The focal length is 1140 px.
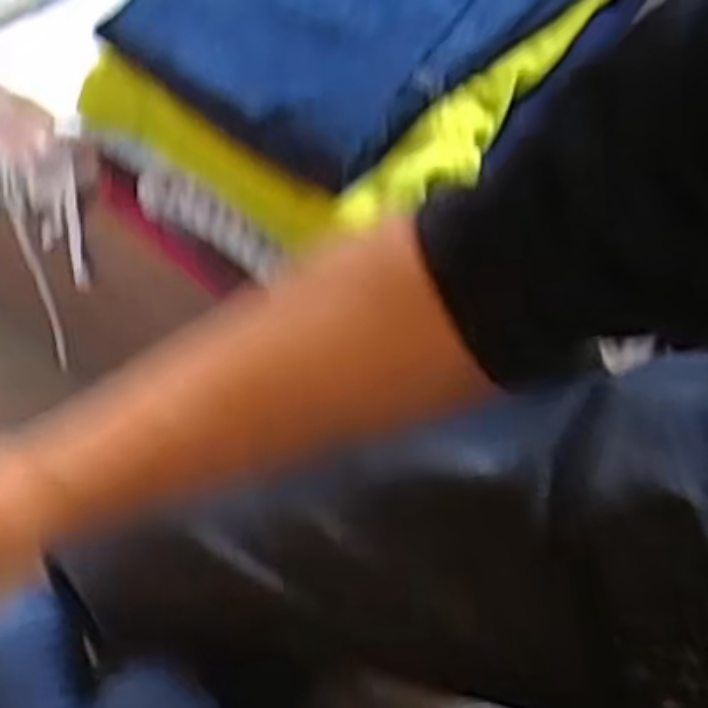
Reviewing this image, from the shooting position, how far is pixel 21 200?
829 millimetres

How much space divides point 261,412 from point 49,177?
1.335ft

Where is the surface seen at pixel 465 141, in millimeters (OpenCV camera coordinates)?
(63, -120, 647)

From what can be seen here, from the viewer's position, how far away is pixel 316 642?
1.914 ft

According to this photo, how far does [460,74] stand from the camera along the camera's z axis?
66.6cm

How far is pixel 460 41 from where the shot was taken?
656 millimetres

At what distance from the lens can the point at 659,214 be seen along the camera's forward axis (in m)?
0.389

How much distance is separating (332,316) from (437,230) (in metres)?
0.056

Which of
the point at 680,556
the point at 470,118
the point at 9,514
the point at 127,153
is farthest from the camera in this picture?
the point at 127,153

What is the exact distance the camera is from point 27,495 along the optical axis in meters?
0.468

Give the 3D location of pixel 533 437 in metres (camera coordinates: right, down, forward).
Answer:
(0.083, 0.038, 0.550)

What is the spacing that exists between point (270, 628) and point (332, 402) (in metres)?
0.157

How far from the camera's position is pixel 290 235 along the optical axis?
0.658 metres

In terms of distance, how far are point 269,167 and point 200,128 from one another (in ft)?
0.152

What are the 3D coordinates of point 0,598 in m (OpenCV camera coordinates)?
(-0.174, 0.120, 0.563)

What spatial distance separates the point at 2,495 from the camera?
46.6cm

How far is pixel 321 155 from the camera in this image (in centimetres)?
63.5

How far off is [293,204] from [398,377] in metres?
0.198

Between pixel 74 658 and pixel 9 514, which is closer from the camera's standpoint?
pixel 9 514

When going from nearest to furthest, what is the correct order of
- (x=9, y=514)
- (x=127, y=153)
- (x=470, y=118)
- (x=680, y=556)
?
1. (x=9, y=514)
2. (x=680, y=556)
3. (x=470, y=118)
4. (x=127, y=153)

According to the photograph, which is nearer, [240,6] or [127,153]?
[240,6]

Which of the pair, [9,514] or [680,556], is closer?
[9,514]

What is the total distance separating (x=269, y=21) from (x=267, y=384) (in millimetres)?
286
